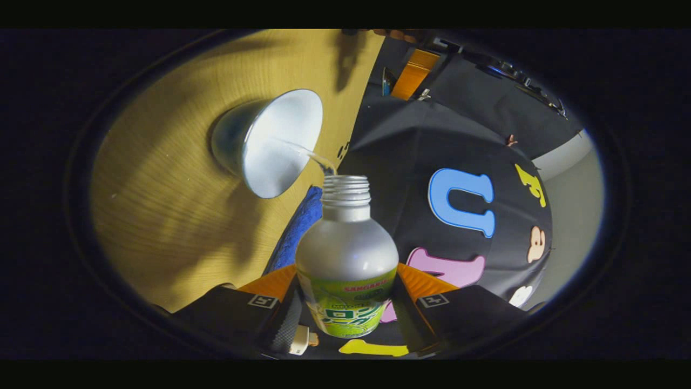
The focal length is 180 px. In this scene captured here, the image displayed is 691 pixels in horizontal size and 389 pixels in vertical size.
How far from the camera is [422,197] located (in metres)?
0.54

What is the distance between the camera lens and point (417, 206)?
0.54m

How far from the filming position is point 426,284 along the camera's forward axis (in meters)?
0.09

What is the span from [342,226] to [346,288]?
0.04m

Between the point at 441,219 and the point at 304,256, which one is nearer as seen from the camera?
the point at 304,256

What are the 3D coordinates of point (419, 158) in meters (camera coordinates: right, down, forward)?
(0.254, -0.164, 0.548)

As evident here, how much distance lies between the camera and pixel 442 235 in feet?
1.61

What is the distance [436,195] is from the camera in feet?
1.73

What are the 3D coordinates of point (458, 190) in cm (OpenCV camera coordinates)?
(39.5, -3.5, 51.3)

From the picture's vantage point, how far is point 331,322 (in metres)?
0.10

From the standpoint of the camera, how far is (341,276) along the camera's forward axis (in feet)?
0.26

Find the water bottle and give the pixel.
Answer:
(346, 254)

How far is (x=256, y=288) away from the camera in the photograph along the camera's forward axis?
3.30 inches

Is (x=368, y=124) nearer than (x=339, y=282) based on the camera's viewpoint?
No

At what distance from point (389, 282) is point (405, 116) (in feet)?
2.10

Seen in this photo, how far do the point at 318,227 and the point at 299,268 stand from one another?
0.03 metres

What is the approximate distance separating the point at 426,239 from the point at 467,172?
1.030ft
